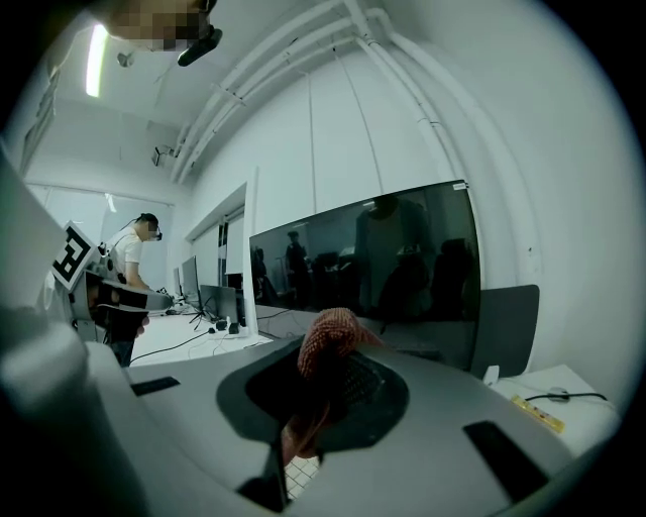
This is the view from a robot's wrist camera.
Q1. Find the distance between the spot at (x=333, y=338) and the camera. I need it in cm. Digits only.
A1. 7.7

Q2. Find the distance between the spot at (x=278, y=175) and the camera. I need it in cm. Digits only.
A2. 84.1

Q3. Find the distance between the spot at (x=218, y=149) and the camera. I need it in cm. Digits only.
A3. 161.0

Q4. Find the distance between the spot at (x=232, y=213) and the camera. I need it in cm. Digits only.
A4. 141.1

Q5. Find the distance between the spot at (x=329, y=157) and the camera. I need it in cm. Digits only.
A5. 65.5

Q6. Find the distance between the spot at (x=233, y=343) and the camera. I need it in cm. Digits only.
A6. 61.8

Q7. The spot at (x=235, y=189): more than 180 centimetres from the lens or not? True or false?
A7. false

